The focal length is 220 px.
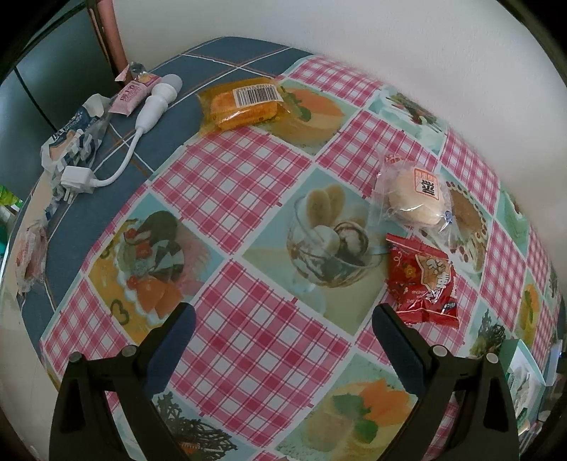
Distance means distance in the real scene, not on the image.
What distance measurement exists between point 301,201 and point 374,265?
0.085m

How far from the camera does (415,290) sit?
0.433 feet

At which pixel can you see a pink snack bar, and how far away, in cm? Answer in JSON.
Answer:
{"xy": [133, 94], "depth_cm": 21.2}

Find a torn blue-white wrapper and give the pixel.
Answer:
[71, 138]

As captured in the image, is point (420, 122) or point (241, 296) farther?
point (420, 122)

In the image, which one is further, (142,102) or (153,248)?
(142,102)

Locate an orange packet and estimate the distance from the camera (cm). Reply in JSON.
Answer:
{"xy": [245, 103], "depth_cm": 18.6}

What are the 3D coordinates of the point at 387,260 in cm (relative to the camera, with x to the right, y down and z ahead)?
(9.4, 1.5, 17.7)

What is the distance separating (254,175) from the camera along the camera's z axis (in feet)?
0.649

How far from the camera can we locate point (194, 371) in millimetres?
141

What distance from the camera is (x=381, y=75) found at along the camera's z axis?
267 millimetres

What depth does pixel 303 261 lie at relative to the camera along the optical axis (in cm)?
17.4

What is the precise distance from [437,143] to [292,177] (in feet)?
0.703

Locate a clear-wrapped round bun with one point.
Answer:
(415,197)

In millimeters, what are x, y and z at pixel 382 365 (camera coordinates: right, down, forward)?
(84, 102, 148)

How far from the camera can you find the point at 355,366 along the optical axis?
148 mm

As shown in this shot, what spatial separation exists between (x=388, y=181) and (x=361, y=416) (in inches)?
8.06

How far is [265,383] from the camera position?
0.141 m

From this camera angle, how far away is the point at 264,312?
0.160 metres

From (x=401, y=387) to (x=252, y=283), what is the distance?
6.41 inches

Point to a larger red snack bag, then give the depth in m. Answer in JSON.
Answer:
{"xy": [424, 280], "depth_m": 0.135}

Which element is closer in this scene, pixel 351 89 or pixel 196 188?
pixel 196 188
